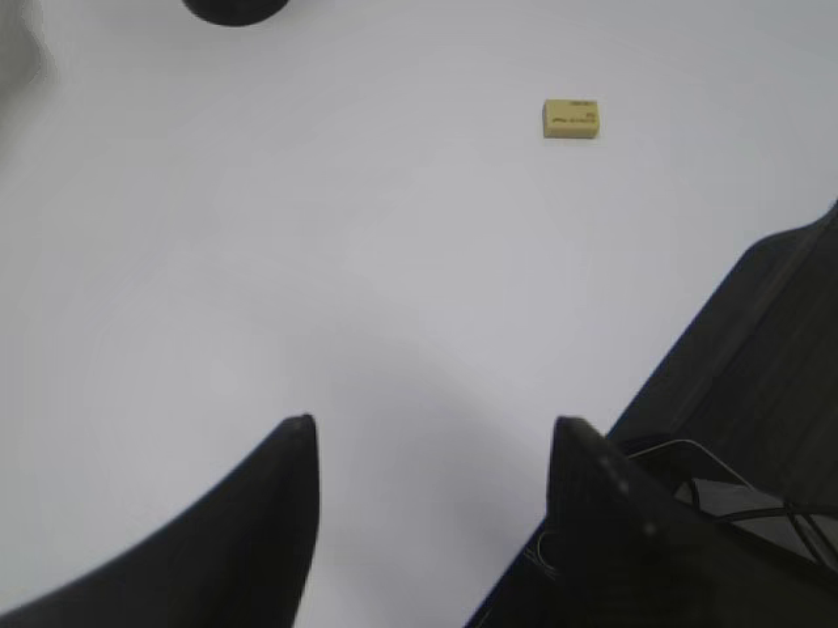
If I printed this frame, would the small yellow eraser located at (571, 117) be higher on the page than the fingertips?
yes
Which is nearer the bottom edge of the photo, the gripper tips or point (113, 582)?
point (113, 582)
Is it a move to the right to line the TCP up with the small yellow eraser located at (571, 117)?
yes
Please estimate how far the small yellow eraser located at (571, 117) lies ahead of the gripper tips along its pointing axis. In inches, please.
12 inches
